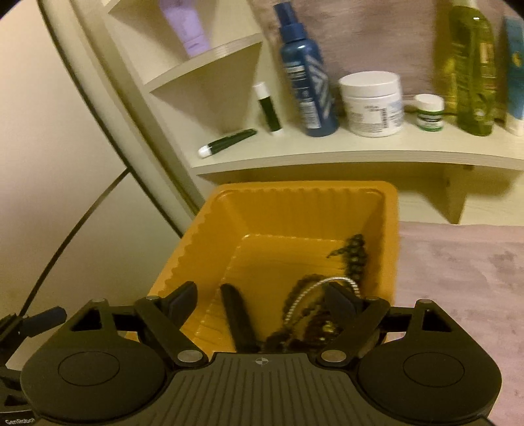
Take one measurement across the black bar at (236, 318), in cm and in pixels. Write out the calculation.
Actual size ≈ 2.2 cm
Opposite edges: (227, 322), (249, 315)
Apparent size = √((249 - 227)² + (322 - 315)²) = 23 px
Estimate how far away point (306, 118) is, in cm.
23.8
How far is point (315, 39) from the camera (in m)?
0.198
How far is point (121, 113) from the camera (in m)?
0.346
